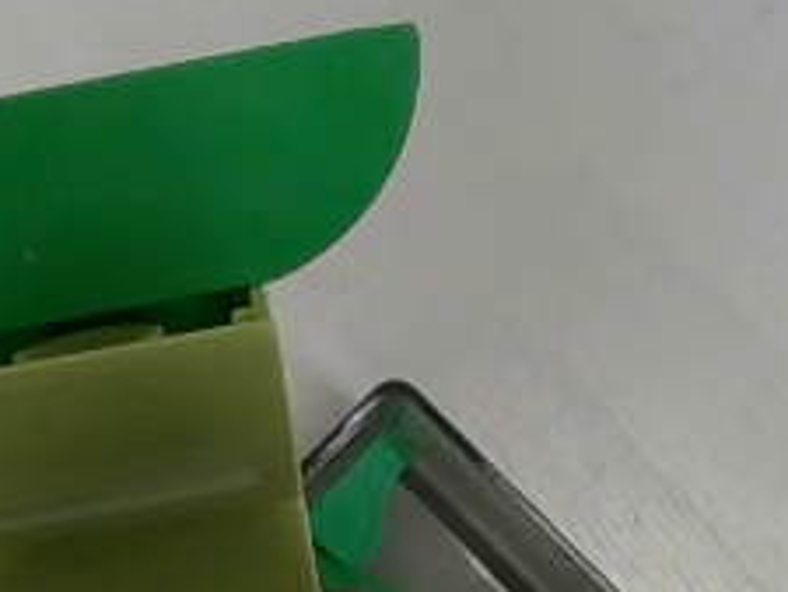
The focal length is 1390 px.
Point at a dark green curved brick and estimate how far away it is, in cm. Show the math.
Position in the image: (68, 204)
Edge pixels: (133, 76), (176, 300)
Apparent size = sqrt((176 - 133)^2 + (300 - 76)^2) = 228 px
Physical size: about 1.9 cm
Depth = focal length * physical size / apparent size = 1390 * 1.9 / 228 = 11.6 cm
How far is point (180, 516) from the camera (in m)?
0.12
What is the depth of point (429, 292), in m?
0.36
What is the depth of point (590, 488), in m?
0.35
